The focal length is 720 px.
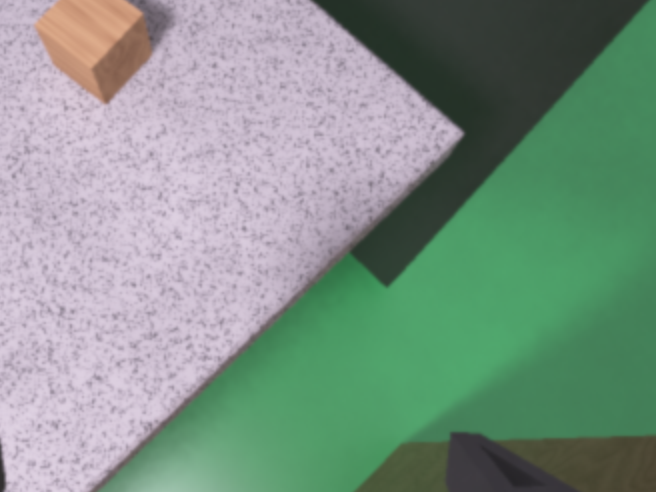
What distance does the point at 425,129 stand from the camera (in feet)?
1.017

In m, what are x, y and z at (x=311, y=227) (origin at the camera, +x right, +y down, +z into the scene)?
(-0.007, -0.008, 0.293)

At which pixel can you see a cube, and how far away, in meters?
(95, 39), 0.272 meters

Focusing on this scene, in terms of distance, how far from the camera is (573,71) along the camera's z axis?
48.7 centimetres

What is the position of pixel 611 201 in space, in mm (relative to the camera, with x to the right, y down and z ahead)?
(420, -67, 1165)

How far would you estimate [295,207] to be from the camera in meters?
0.294

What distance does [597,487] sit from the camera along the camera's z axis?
1.368 ft

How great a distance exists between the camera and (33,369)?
0.264 meters

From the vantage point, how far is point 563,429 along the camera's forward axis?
1061mm

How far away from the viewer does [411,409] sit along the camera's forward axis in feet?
3.423

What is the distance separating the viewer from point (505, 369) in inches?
42.32

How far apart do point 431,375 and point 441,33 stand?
0.615 m
